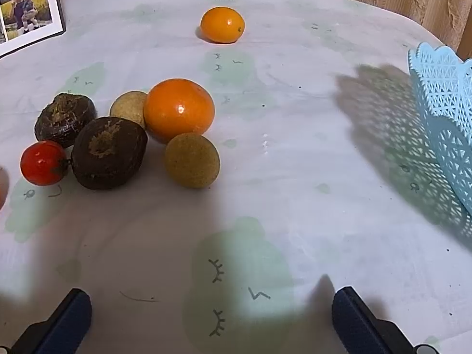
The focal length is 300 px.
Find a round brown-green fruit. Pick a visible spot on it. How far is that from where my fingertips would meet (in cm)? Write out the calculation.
Where the fingertips would meet: at (210, 290), depth ≈ 12.9 cm
Round brown-green fruit: at (191, 159), depth ≈ 13.6 cm
Ahead = object depth - fingertip depth = 13.6 - 12.9 = 0.7 cm
Right of the fingertips ≈ -0.9 cm
Down from the fingertips ≈ -5.9 cm
Distance = √(ahead² + right² + down²) = √(0.7² + (-0.9)² + (-5.9)²) = 6.0 cm
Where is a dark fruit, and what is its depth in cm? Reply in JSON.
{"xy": [109, 150], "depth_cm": 13.8}
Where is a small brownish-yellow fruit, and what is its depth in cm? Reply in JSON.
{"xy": [127, 107], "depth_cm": 15.6}
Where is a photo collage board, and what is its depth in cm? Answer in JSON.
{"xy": [4, 7], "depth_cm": 25.1}
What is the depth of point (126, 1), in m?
0.342
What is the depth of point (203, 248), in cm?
12.7
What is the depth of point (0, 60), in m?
0.281
